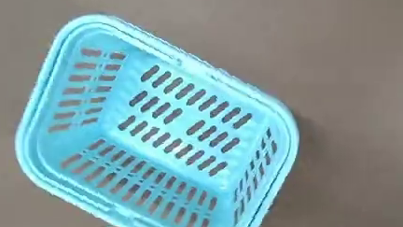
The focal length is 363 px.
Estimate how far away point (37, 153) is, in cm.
46.6
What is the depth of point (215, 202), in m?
0.599
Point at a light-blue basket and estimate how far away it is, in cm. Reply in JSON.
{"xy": [155, 135], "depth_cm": 62.5}
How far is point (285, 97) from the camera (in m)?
0.608
